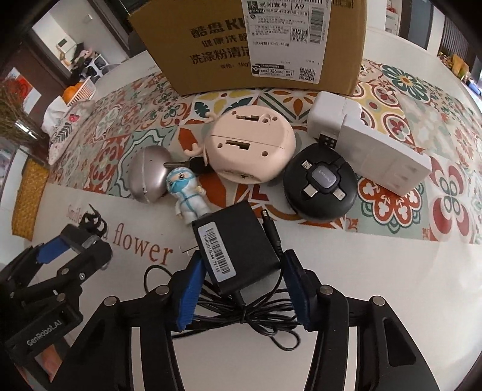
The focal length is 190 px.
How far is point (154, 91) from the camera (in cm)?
25.8
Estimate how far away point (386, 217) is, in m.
0.12
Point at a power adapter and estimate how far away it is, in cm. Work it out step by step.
Pixel: (238, 253)
Opposite edges: (218, 210), (251, 284)
Size in the image = √((251 - 218)² + (284 - 210)²) = 81 px
Real size ≈ 5.0 cm
Depth = focal length · real size / size in the image = 190 · 5.0 / 81 = 11.7 cm
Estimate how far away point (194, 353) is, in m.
0.12
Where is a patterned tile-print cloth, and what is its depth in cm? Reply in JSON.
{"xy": [144, 113], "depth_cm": 23.9}
